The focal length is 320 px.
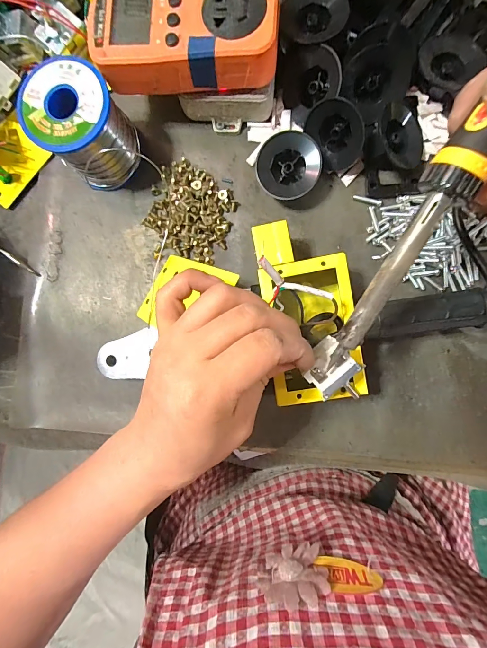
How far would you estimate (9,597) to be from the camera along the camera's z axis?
0.567 ft

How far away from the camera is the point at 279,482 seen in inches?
11.60

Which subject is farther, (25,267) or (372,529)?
(25,267)

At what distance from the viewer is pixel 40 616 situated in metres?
0.18

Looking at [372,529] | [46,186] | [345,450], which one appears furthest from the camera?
[46,186]

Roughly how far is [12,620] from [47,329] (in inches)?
7.50

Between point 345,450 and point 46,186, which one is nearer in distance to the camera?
point 345,450

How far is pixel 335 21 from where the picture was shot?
0.23 meters

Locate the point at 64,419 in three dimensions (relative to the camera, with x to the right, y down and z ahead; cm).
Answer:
(-15.1, 8.1, 26.8)

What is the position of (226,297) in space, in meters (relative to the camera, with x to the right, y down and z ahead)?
(-0.009, -0.014, 0.167)

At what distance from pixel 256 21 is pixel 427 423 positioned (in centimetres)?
30.8

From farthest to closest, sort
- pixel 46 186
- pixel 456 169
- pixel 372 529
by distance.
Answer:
pixel 46 186, pixel 372 529, pixel 456 169

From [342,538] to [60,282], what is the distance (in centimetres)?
29.0

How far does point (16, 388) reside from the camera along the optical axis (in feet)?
0.89

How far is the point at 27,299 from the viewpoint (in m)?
0.27

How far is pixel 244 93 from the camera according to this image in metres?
0.24

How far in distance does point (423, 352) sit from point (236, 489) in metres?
0.21

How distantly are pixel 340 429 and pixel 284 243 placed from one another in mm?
154

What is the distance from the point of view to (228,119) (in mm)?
264

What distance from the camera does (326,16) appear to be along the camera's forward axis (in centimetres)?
23.3

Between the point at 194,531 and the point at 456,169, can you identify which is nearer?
the point at 456,169

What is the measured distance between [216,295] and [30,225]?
0.22 meters

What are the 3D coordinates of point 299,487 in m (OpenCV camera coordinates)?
(0.051, 0.149, 0.288)
